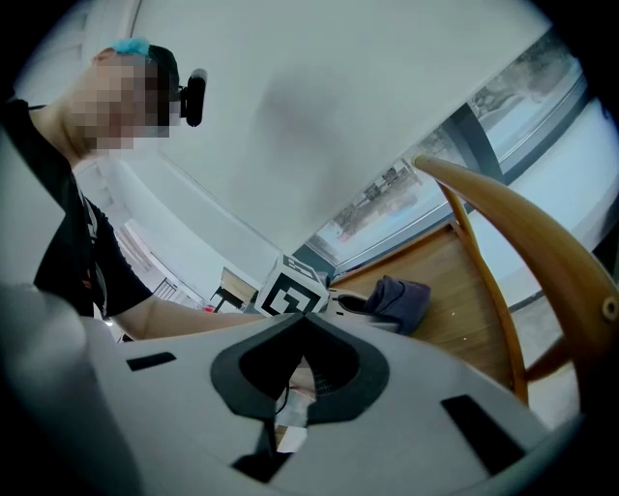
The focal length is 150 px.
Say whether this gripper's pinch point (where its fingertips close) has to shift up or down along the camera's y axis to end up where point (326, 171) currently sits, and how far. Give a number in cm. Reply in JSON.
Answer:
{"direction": "up", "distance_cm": 28.2}

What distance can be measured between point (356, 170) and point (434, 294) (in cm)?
38.1

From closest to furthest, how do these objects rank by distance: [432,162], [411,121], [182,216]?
[432,162], [411,121], [182,216]

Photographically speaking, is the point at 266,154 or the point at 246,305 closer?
the point at 266,154

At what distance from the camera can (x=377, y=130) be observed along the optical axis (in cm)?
31.1

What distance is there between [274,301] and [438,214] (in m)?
0.692

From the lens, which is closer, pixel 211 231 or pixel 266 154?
pixel 266 154

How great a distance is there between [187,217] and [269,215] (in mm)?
433

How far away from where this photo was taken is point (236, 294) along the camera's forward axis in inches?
31.67

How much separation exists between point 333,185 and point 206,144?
611 millimetres

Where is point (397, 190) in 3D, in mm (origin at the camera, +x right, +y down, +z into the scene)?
(442, -256, 627)

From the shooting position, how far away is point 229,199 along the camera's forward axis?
0.693m

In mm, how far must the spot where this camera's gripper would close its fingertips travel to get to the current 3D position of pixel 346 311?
98

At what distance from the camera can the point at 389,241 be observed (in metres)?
0.678

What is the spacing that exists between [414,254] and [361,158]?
300 millimetres

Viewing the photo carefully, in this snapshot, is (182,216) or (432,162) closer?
(432,162)

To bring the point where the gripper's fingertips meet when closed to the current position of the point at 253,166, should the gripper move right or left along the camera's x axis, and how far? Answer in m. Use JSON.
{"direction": "left", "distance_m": 0.205}

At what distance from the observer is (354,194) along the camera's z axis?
0.454 meters

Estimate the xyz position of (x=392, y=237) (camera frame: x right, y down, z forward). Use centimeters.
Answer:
(42.7, -2.5, 67.8)

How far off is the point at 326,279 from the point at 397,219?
2.220 ft

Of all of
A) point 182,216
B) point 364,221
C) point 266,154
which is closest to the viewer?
point 266,154

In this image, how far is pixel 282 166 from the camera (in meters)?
0.484

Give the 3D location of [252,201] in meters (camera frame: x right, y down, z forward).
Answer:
(-0.255, -0.190, 0.647)

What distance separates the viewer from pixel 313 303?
0.491 ft

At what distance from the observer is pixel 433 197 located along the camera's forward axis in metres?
0.515

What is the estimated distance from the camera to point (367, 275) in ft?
1.125

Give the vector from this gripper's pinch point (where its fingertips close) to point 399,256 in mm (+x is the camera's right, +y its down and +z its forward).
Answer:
(207, -24, 180)
